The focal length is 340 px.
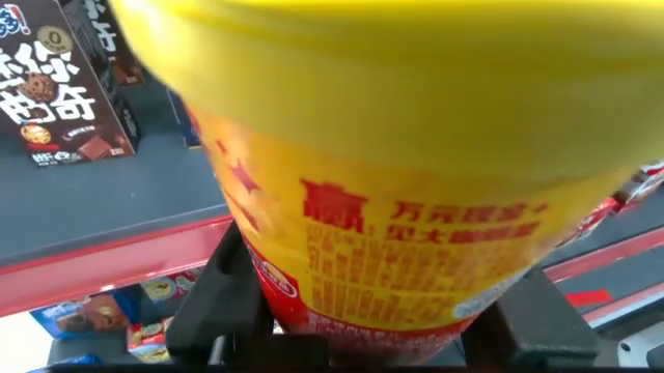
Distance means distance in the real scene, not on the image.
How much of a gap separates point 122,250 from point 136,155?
0.117 m

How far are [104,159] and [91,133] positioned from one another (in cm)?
3.1

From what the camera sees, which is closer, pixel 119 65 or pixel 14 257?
pixel 14 257

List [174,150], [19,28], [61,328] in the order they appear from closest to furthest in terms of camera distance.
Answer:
[19,28] < [174,150] < [61,328]

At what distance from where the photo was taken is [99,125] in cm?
31.8

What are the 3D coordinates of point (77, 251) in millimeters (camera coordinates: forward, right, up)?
(272, -207, -49)

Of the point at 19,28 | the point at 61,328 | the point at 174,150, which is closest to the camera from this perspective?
the point at 19,28

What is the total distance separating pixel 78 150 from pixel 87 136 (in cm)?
2.1

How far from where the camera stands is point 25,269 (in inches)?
10.34

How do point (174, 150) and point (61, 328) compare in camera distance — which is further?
point (61, 328)

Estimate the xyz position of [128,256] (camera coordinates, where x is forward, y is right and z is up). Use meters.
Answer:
(0.278, -0.169, -0.054)

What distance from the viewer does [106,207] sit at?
0.983 feet

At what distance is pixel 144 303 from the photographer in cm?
57.1

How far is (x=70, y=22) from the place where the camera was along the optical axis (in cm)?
25.8

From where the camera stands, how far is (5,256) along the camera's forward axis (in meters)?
0.265

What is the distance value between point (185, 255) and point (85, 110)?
0.163 metres

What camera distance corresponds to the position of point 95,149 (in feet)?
1.096

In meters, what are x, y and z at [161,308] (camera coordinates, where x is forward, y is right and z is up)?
(0.573, -0.291, -0.200)

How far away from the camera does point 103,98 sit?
0.991 feet

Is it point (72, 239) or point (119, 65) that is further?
point (119, 65)

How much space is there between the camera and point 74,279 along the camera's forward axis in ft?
0.897

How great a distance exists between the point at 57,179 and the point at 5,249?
0.080 meters

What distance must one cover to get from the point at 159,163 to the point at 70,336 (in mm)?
424
